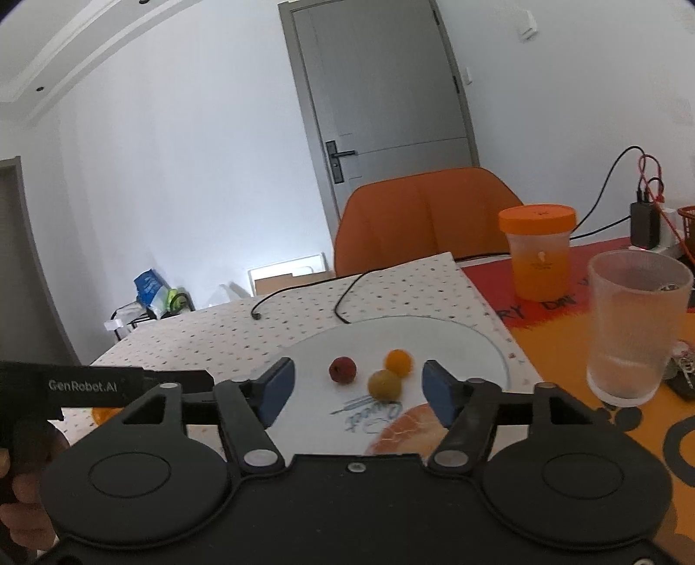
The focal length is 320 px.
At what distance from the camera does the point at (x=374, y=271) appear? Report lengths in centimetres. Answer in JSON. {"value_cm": 57.5}
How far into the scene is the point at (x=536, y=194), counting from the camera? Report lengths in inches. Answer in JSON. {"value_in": 42.7}
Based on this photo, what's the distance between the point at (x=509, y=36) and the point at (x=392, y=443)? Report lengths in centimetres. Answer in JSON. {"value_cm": 129.0}
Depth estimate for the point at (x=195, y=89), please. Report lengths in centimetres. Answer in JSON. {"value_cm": 148.6}
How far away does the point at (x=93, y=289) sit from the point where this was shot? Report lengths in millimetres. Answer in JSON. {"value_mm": 1905}
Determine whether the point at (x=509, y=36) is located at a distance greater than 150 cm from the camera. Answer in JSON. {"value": false}
